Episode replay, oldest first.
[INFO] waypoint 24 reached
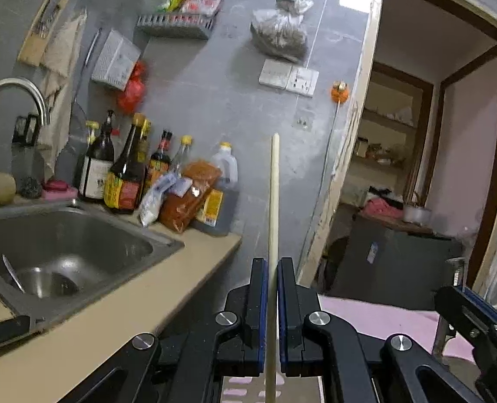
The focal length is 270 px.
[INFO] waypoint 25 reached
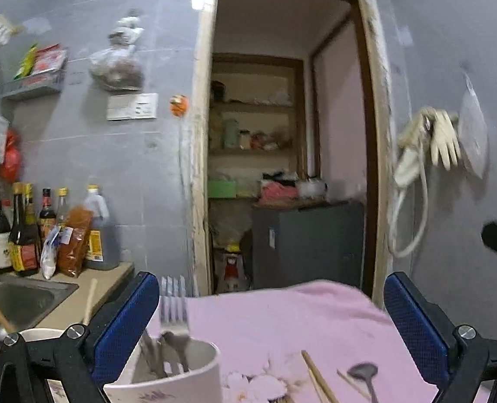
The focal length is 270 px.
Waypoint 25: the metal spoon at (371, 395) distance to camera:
23 cm
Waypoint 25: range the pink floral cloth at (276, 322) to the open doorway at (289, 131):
199 cm
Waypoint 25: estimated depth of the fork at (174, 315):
20 cm
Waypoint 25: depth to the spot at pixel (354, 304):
46 cm
